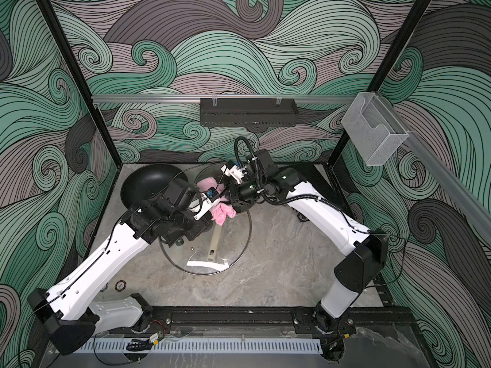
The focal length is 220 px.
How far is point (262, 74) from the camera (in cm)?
91.2
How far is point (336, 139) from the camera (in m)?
1.16
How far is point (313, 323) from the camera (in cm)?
73.8
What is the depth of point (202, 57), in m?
0.86
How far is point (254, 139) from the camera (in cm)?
117.7
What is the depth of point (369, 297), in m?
0.80
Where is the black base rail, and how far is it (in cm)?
(299, 319), 73.3 cm
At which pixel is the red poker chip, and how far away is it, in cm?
(120, 285), 82.6 cm
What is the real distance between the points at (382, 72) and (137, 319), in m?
1.22
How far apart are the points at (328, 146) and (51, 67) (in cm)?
126.4
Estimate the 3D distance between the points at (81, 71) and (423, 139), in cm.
126.2
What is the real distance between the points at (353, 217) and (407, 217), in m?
0.28
